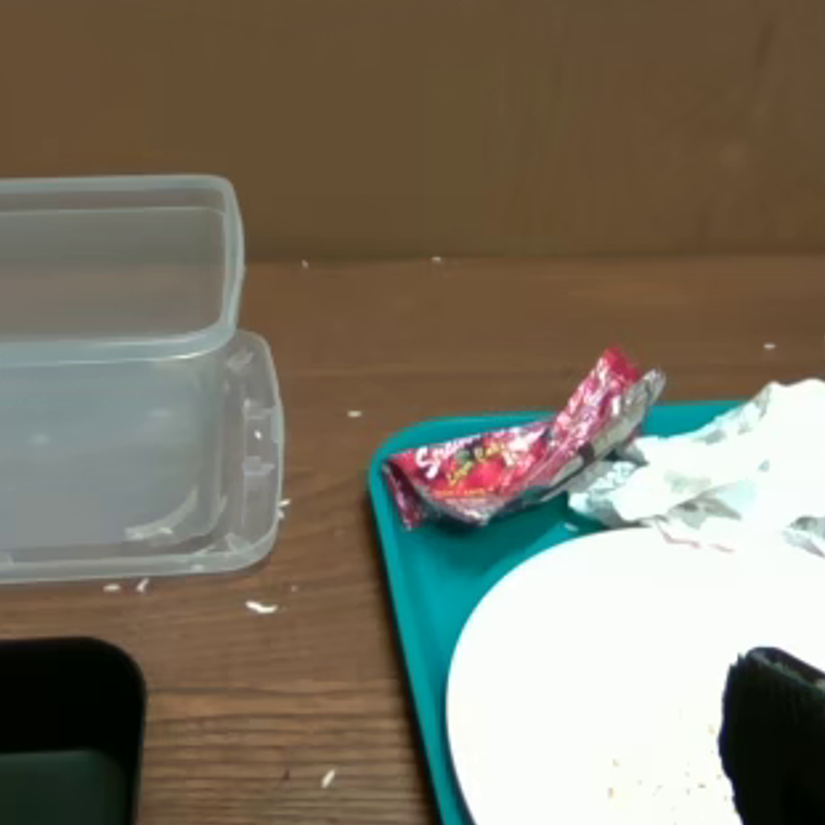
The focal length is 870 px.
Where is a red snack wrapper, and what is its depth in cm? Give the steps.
Pixel: (476, 478)
Edges: (401, 511), (662, 382)
Size in pixels = sqrt((662 - 401)^2 + (511 - 382)^2) = 291 px
True size ≈ 13.3 cm
Distance = focal length * true size / size in pixels = 870 * 13.3 / 291 = 39.8 cm
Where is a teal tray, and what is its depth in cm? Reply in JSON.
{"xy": [446, 563], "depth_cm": 34.6}
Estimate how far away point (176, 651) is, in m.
0.311
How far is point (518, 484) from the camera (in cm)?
35.7
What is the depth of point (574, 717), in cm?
27.6
